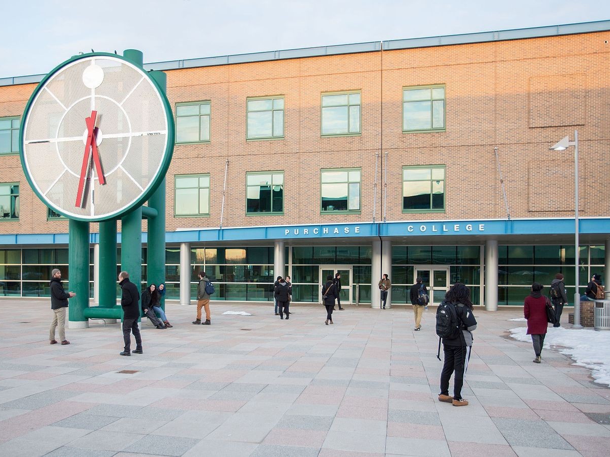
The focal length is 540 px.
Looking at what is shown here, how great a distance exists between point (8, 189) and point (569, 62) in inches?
1262

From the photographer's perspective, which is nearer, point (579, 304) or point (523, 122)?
point (579, 304)

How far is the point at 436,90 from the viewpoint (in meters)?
26.7

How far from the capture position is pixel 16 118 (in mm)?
33617

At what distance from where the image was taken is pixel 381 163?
2705 centimetres

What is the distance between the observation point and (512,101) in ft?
84.2

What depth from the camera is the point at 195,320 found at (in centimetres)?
1939

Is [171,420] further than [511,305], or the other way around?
[511,305]

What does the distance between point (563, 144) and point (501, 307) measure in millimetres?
12475

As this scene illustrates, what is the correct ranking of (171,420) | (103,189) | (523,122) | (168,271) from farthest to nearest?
1. (168,271)
2. (523,122)
3. (103,189)
4. (171,420)

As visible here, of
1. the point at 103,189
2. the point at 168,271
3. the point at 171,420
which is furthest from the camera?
the point at 168,271

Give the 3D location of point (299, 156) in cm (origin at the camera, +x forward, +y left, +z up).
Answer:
(2825, 26, 375)

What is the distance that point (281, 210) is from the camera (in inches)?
1118

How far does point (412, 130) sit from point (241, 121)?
9043mm

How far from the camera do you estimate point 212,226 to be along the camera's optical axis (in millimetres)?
29326

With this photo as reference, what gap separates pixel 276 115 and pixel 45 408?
22977mm

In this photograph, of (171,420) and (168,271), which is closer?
(171,420)

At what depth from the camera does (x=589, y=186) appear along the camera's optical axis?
81.2 feet

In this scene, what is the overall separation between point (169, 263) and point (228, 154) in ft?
25.0

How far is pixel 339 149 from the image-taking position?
2769 centimetres

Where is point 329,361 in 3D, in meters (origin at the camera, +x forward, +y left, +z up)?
(11.59, -0.52, -2.82)

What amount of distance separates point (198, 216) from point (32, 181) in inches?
492

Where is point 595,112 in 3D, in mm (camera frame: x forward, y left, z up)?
(24896, -13272, 5300)
